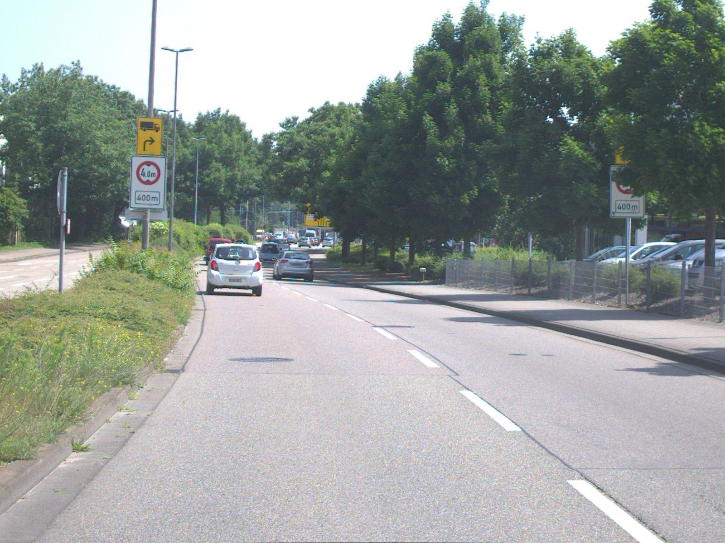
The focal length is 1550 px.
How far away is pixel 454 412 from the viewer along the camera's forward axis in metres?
14.3

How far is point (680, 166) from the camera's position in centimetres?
3244

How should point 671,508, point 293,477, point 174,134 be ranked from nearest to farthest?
point 671,508 → point 293,477 → point 174,134

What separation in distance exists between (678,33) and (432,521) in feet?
88.6

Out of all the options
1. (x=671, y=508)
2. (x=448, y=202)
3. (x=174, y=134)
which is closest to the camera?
(x=671, y=508)

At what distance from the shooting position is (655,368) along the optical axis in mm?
19932

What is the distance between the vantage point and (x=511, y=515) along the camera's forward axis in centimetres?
891

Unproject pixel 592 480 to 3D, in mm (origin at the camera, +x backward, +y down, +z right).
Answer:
(-10310, 1381, 1526)

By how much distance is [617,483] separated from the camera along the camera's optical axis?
10191 millimetres

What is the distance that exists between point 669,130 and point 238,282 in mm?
15537

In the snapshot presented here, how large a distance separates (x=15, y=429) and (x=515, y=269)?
41.7 metres

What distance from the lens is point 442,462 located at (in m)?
11.1

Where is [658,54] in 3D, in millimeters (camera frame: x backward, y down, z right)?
(-33114, -4611, 6306)

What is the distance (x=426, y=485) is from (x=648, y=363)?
36.7 feet

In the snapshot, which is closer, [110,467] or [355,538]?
[355,538]

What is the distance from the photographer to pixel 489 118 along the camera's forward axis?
208ft

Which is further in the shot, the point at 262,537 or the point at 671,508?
the point at 671,508

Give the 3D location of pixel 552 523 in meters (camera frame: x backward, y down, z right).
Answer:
(-8.75, 1.41, 1.07)

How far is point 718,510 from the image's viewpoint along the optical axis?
361 inches

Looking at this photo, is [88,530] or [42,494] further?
[42,494]

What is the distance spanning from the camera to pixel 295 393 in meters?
15.9

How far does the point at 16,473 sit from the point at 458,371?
9762mm

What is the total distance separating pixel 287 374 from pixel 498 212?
154 ft
